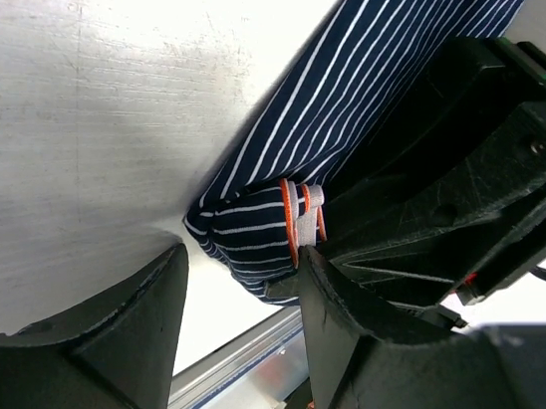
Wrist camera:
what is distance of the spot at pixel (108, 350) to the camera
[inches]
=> 2.8 in.
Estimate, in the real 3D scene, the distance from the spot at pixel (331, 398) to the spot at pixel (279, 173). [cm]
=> 8.2 cm.
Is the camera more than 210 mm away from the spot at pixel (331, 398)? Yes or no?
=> No.
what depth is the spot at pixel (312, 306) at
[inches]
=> 4.4 in.
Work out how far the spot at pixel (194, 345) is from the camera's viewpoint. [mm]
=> 232 mm.
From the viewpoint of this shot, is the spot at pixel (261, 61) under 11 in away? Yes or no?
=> Yes.
